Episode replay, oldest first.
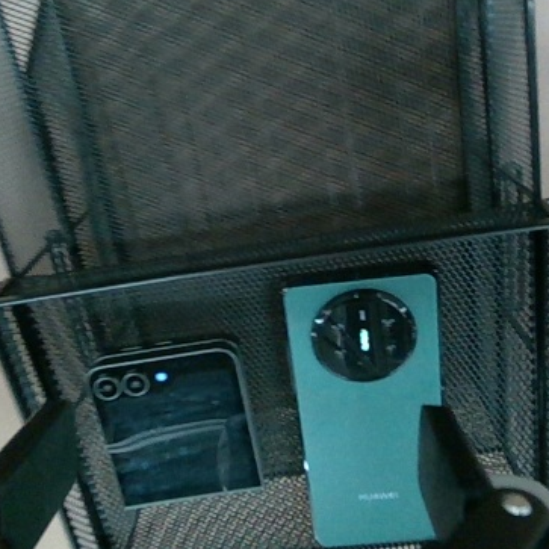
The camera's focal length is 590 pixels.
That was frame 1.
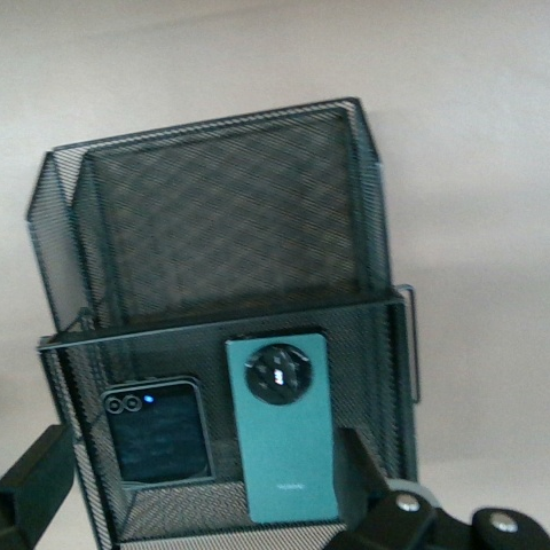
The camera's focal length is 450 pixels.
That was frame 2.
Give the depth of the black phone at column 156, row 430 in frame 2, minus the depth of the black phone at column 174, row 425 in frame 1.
47 mm
